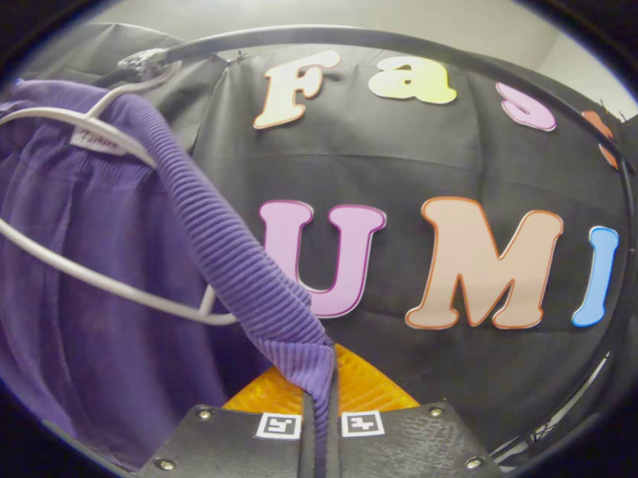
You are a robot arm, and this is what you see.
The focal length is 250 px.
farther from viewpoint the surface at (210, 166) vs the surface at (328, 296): surface at (210, 166)
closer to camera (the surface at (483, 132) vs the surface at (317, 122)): surface at (483, 132)
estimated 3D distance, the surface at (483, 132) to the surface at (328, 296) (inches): 22.3
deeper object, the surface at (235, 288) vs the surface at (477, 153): surface at (477, 153)
